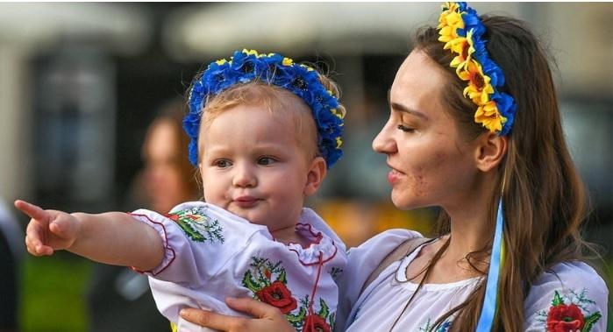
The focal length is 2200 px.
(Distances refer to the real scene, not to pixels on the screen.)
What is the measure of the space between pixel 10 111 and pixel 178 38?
3.99 meters

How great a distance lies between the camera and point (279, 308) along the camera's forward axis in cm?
536

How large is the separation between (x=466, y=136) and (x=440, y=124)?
70 millimetres

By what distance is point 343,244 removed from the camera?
19.7 feet

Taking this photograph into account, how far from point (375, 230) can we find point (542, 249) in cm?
1066

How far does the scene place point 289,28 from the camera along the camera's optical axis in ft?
61.5

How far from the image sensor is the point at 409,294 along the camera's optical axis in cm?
556

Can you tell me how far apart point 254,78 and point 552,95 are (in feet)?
2.69

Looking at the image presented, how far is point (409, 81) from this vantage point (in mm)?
5484

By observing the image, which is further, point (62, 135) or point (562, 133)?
point (62, 135)

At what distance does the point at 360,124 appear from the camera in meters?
16.8

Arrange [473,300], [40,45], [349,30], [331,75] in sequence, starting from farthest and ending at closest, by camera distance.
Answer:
[40,45], [349,30], [331,75], [473,300]

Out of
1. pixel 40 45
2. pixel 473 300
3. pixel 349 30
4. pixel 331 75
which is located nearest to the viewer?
pixel 473 300

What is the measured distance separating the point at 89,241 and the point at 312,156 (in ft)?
4.79

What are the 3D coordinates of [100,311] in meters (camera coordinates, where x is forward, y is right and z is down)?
(9.83, -0.92, 0.65)

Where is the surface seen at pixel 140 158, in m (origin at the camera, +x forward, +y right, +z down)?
(22.72, -1.71, -0.08)

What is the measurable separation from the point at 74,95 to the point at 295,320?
1710 cm

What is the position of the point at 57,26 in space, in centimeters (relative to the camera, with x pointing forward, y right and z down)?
(2117, -240, -134)

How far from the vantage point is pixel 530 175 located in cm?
532

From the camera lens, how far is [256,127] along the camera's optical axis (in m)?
5.49

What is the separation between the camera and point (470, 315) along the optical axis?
509 cm

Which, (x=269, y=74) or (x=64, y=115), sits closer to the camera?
(x=269, y=74)

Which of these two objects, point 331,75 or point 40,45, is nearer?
point 331,75
